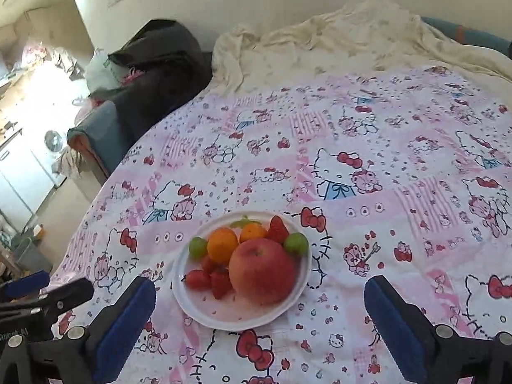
(1) Where the pink-and-white cartoon-cat printed cloth at (411, 178) currently is, that's where the large red-yellow apple at (261, 269) should go; what's the move in the camera's left/right, up/down and forward/back directions? In cm, please.
Solution: right 25.2, then up 11.9, then forward 8.9
(2) Should the pink-and-white cartoon-cat printed cloth at (411, 178) go down or up in the frame in order to reach the white plate at (233, 312)?
Solution: down
(3) Would the large red-yellow apple at (261, 269) be narrow enough for fingers opened to 10 centimetres?
Solution: yes
(4) The white plate at (233, 312) stays where it is. Does the pink-and-white cartoon-cat printed cloth at (411, 178) need to be moved left or right to reach it?
Solution: left
